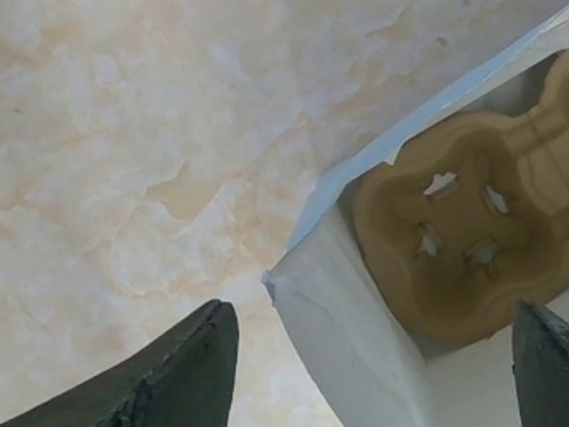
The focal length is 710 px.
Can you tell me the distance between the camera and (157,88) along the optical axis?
40.6cm

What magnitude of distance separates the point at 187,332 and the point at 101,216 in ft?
0.993

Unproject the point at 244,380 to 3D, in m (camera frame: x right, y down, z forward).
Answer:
(-0.022, 0.098, 0.422)

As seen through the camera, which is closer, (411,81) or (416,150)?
(416,150)

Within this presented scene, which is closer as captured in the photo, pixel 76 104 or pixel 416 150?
pixel 416 150

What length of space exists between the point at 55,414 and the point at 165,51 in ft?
1.094

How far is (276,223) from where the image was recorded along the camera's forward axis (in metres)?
0.409

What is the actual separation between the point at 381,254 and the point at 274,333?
93 millimetres

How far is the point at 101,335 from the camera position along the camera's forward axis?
427mm

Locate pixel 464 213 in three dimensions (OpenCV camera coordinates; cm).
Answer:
(10.1, 0.0, 39.0)

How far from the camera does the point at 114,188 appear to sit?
1.362 ft

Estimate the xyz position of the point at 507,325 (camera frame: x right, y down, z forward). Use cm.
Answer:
(11.3, 5.7, 34.9)

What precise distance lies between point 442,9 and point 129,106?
0.181 metres

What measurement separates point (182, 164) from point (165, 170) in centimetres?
1.0

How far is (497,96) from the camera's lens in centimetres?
37.5

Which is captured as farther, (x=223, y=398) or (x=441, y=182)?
(x=441, y=182)

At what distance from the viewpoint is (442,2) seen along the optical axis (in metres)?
0.384

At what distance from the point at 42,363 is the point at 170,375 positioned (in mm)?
356

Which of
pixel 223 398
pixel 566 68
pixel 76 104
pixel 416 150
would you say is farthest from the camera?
pixel 76 104

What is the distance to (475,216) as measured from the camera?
388mm

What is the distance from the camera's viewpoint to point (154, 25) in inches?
15.81

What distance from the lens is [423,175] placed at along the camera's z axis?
0.370 metres

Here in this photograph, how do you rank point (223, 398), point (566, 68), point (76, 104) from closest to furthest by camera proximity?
point (223, 398), point (566, 68), point (76, 104)
